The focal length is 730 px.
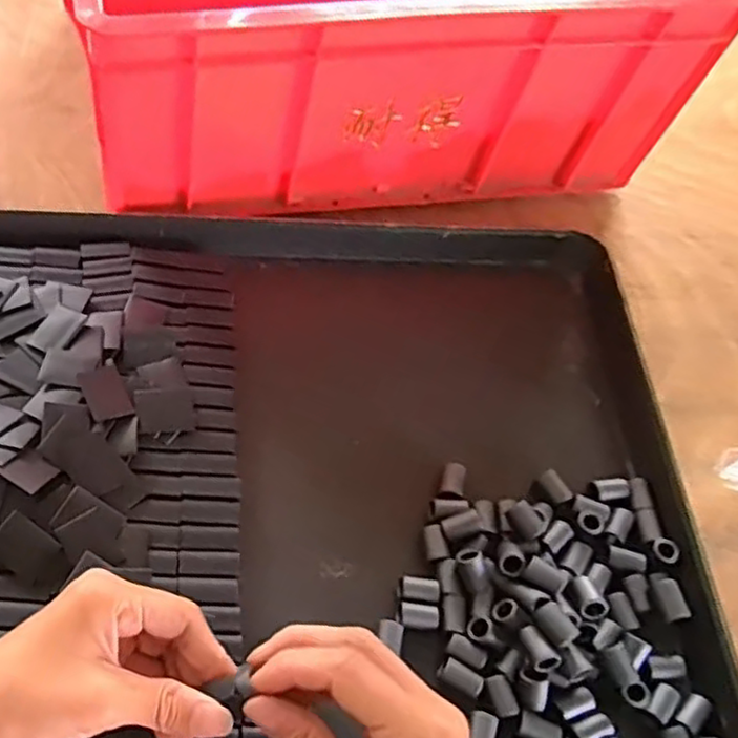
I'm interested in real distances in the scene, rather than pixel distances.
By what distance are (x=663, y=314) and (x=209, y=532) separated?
360 mm

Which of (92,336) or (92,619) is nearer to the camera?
(92,619)

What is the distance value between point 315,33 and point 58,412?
0.253 metres

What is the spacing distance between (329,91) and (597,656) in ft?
1.163

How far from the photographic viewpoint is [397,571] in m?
0.409

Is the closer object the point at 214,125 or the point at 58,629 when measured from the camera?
the point at 58,629

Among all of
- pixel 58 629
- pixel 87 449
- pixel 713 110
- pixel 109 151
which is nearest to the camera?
pixel 58 629

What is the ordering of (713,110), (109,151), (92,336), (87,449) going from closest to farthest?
(87,449)
(92,336)
(109,151)
(713,110)

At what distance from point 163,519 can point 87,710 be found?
12.8 cm

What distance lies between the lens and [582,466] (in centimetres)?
47.7

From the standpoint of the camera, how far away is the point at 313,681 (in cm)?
28.4

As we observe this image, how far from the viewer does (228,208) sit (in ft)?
1.683

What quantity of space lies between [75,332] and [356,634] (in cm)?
25.0

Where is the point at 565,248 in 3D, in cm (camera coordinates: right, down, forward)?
(12.3, -7.6, 55.4)

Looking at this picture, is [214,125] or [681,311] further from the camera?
[681,311]

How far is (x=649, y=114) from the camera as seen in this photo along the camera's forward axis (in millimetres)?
572

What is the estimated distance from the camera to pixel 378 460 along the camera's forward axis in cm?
45.7

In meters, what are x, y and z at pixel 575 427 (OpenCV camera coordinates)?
(0.121, 0.042, 0.497)

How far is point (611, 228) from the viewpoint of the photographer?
0.609 metres

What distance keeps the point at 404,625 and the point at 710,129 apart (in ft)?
1.660

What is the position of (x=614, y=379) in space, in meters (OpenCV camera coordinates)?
(0.148, 0.012, 0.519)

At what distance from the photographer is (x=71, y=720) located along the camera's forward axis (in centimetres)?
26.0

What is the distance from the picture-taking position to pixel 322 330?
491mm
